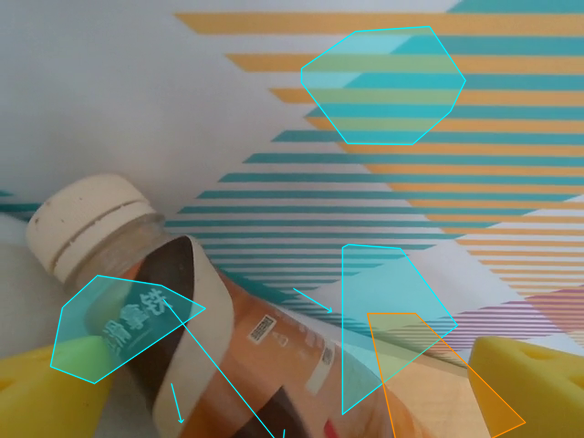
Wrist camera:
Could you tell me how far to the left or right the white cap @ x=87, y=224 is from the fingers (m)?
0.052 left

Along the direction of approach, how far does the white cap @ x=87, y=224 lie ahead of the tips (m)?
0.013

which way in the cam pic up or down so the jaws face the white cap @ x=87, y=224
up

